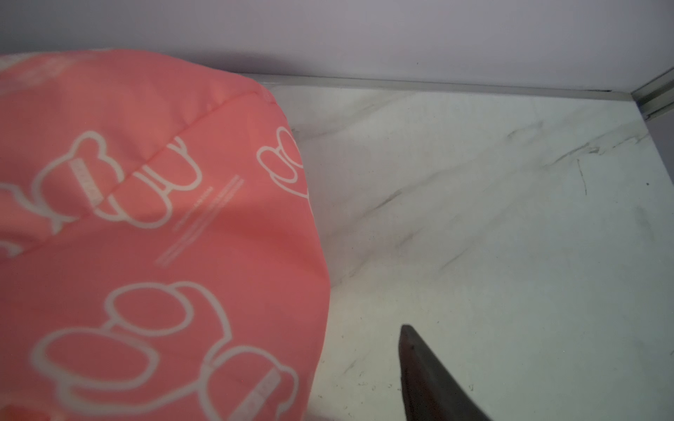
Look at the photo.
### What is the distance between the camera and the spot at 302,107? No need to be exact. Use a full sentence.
The estimated depth of the spot at 302,107 from the camera is 24cm.

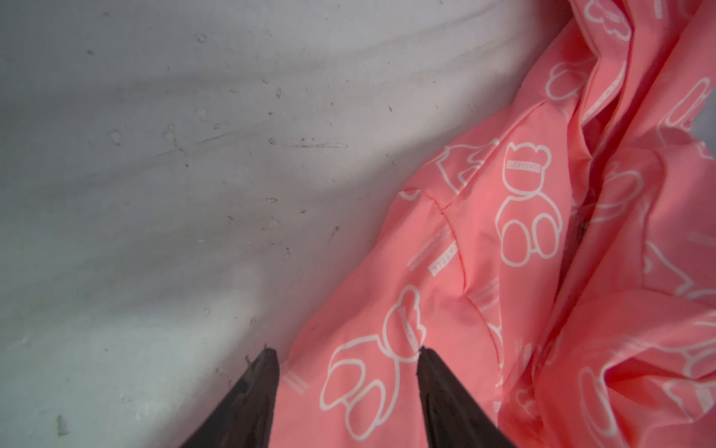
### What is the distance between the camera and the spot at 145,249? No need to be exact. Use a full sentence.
The estimated depth of the spot at 145,249 from the camera is 11cm.

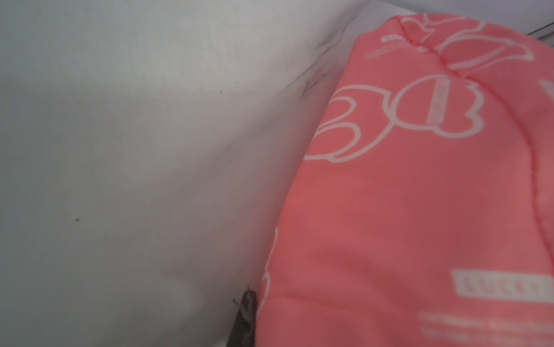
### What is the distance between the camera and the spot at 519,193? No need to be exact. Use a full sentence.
The estimated depth of the spot at 519,193 from the camera is 7cm.

